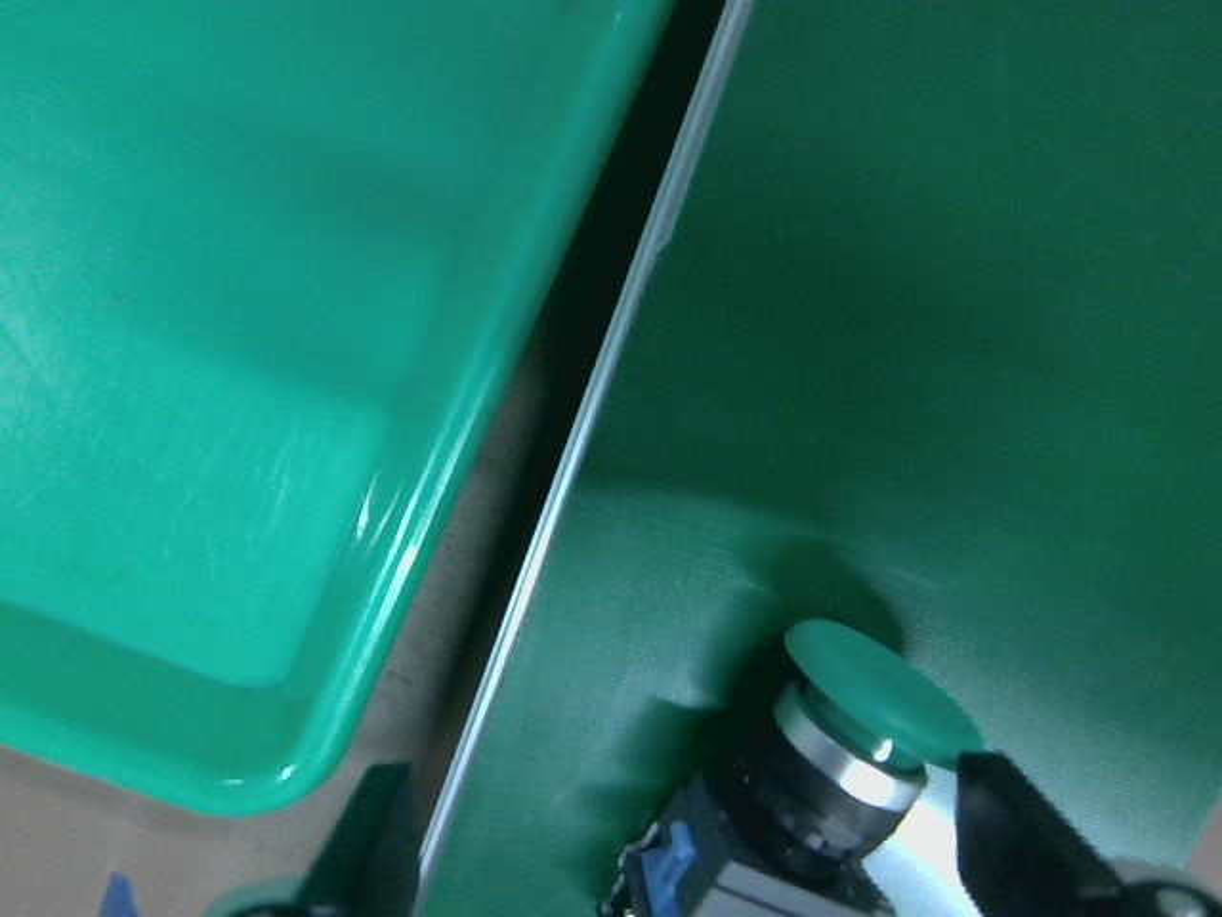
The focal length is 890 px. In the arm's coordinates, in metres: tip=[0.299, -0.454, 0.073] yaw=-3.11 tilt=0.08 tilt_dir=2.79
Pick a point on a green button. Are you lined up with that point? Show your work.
Green button: pixel (867, 682)
Where the gripper would land: (670, 745)
Gap right in the picture ≈ 0.033 m
Gap up in the picture ≈ 0.017 m
Picture right, in the arm's axes = (cos(yaw), sin(yaw)) = (cos(-3.11), sin(-3.11)) = (-1.000, -0.032)
Picture up, in the arm's axes = (-sin(yaw), cos(yaw)) = (0.032, -1.000)
Move = gap right · picture right + gap up · picture up = 0.033 · (-1.000, -0.032) + 0.017 · (0.032, -1.000) = (-0.032, -0.018) m
Goal = tip + move = (0.299, -0.454) + (-0.032, -0.018) = (0.267, -0.472) m
Distance to move = √((-0.032)² + (-0.018)²) = 0.037 m
Lined up (within 0.02 m)? 0.037 ≥ 0.02, so no
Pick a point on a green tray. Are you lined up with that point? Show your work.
Green tray: pixel (287, 218)
Where the gripper would land: (670, 745)
Gap right in the picture ≈ -0.081 m
Gap up in the picture ≈ 0.108 m
Picture right, in the arm's axes = (cos(yaw), sin(yaw)) = (cos(-3.11), sin(-3.11)) = (-1.000, -0.032)
Picture up, in the arm's axes = (-sin(yaw), cos(yaw)) = (0.032, -1.000)
Move = gap right · picture right + gap up · picture up = -0.081 · (-1.000, -0.032) + 0.108 · (0.032, -1.000) = (0.084, -0.105) m
Goal = tip + move = (0.299, -0.454) + (0.084, -0.105) = (0.383, -0.559) m
Distance to move = √(0.084² + (-0.105)²) = 0.134 m
Lined up (within 0.02 m)? 0.134 ≥ 0.02, so no
